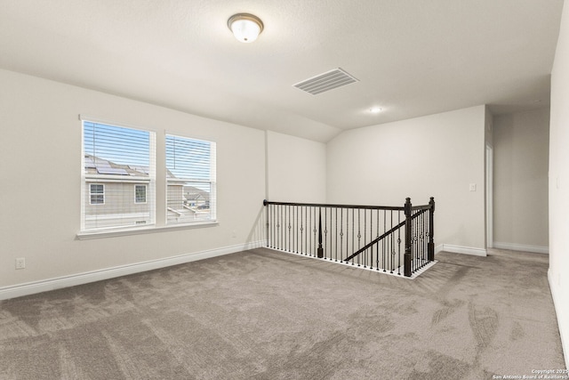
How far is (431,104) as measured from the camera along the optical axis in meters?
4.57

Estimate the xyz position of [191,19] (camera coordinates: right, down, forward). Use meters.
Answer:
(-0.78, -1.44, 2.29)

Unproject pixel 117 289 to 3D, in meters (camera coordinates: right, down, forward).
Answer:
(-1.94, 1.16, 3.16)

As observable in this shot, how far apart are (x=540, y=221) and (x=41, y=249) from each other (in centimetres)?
757

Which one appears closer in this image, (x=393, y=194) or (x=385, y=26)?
(x=385, y=26)

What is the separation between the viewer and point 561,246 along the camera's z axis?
2199 millimetres

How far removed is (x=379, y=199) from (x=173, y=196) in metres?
4.17

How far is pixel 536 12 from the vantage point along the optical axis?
2.24m

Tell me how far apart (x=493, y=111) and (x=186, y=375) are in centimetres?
612

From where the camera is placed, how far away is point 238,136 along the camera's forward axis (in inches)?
203

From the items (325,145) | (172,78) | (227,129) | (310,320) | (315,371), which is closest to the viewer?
(315,371)

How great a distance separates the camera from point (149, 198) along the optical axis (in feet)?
13.3

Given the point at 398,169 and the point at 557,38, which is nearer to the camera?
the point at 557,38

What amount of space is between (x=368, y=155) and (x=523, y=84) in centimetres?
282

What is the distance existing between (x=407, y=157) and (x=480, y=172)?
1.27 m

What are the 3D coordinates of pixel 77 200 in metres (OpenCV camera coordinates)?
(-2.56, 0.13, 3.36)

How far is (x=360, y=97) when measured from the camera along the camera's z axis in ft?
13.9

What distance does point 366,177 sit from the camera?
20.1 feet

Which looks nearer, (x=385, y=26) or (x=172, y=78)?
(x=385, y=26)

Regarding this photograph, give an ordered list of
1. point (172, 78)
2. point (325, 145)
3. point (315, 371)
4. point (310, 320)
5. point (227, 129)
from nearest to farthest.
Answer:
point (315, 371) < point (310, 320) < point (172, 78) < point (227, 129) < point (325, 145)

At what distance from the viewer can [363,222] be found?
6242 mm

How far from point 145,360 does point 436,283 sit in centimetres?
311

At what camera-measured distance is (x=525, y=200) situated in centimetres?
500
